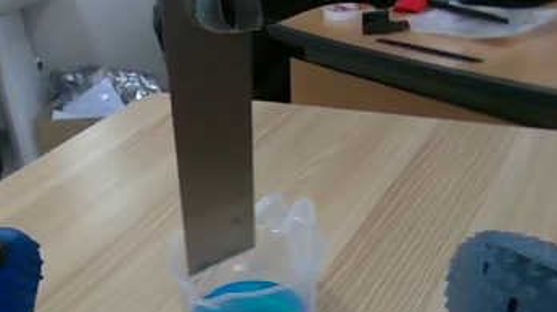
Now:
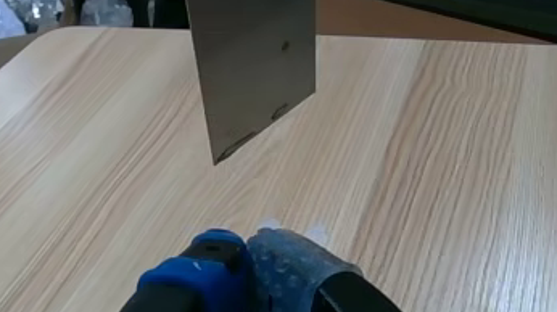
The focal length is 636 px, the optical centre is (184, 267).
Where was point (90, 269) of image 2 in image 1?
[153, 244]
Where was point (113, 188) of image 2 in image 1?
[178, 198]
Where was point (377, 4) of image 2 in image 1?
[413, 95]
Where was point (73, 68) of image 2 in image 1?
[161, 120]
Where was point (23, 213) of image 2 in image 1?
[109, 208]
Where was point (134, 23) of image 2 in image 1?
hidden
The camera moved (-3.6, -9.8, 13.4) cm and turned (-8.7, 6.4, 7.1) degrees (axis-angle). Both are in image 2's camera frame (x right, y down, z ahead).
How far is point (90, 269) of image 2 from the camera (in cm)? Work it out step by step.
Match in image 1: (153, 244)
Lens distortion: small
Corrected for the turn = (153, 244) rotated by (8.7, -6.4, -7.1) degrees = (71, 154)
Shift in y = 154 - 269 = -115 px
Pixels from centre = 154 - 267 = -113 px
Depth = (focal length × move down - pixels from centre × move ahead) / shift = (636 × (-9.8) - (-113) × 13.4) / (-115) = (-6232.8 - (-1514.2)) / (-115) = -4718.6 / (-115) = 41.0 cm
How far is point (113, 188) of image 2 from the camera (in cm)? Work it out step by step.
Match in image 1: (178, 198)
Lens distortion: small
Corrected for the turn = (178, 198) rotated by (8.7, -6.4, -7.1) degrees = (90, 103)
Shift in y = 103 - 188 = -85 px
Pixels from centre = 103 - 267 = -164 px
Depth = (focal length × move down - pixels from centre × move ahead) / shift = (636 × (-9.8) - (-164) × 13.4) / (-85) = (-6232.8 - (-2197.6)) / (-85) = -4035.2 / (-85) = 47.5 cm
